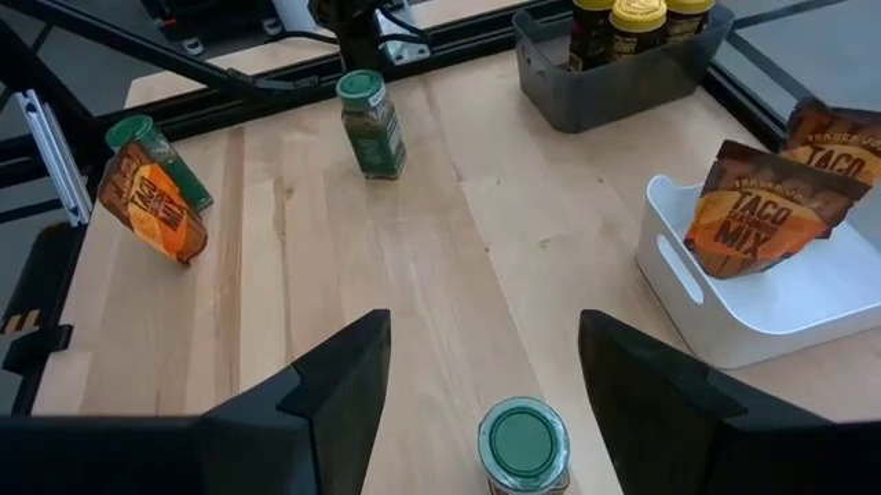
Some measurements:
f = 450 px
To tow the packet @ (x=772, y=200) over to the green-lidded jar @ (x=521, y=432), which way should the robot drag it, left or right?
left
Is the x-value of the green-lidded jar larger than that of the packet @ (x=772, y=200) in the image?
no
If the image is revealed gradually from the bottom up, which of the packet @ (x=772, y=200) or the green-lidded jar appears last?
the packet
